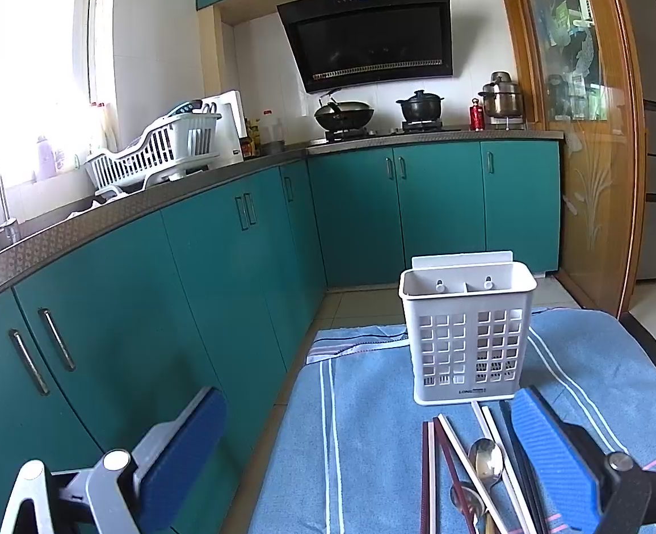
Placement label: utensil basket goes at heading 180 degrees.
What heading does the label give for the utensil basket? The label gives a heading of 180 degrees.
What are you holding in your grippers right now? Nothing; they look empty.
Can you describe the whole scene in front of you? You are in a kitchen with green cabinets along two sides, a dark range hood, and pots on the stove. In front of you is a surface covered with a blue cloth, holding a white slotted basket with chopsticks and spoons lying beside it. A wood-framed door with glass stands on the right, and bright light comes in from the left.
What's the distance from my viewpoint to the white slotted utensil caddy seen at [467, 333]? [m] Round it. Answer in JSON. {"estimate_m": 0.35}
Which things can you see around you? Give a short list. Basket, chopsticks, spoons, cloth, cabinets, pots, range hood, dish rack
what's the real distance the dish rack seen at [158, 149] to the blue striped cloth seen at [362, 467]
[m] Round it. Answer in JSON. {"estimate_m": 0.89}
